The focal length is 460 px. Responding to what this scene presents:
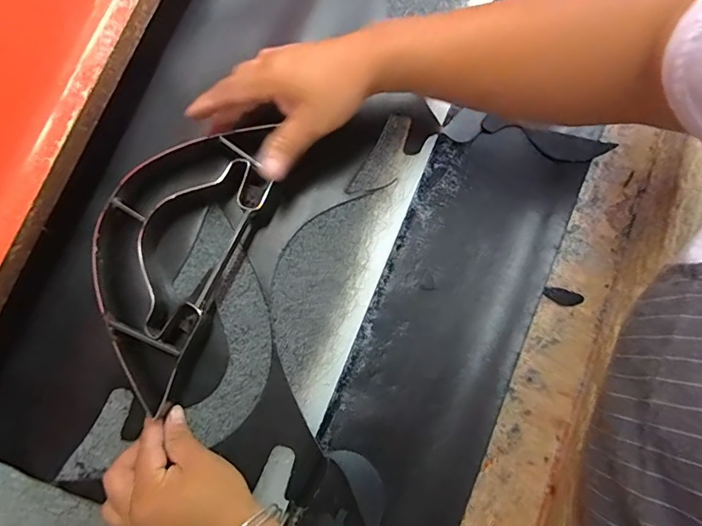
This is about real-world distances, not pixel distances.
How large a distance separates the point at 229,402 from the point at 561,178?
0.36 m

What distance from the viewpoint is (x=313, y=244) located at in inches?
15.78

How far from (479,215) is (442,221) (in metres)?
0.04

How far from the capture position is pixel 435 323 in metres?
0.42

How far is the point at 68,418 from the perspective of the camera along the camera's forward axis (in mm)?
377

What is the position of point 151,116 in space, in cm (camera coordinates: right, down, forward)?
(-19.4, -14.3, 43.9)

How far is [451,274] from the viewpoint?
0.43 meters

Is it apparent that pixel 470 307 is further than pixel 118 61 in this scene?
Yes

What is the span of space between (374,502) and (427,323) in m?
0.16

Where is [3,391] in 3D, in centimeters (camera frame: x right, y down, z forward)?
(-29.2, 10.8, 36.8)

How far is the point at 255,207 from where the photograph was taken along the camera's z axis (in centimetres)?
38.2

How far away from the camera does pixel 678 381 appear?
0.22m

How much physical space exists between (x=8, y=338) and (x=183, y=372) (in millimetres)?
155

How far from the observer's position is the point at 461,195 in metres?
0.45

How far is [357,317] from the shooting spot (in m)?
0.39

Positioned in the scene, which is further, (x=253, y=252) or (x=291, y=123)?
(x=253, y=252)

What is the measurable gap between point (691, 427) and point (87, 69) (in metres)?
0.44

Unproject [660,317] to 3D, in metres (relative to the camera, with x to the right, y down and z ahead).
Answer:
(0.169, 0.030, 0.255)

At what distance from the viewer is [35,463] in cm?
36.1

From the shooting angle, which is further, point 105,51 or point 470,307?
point 470,307

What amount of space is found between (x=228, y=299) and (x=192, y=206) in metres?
0.09
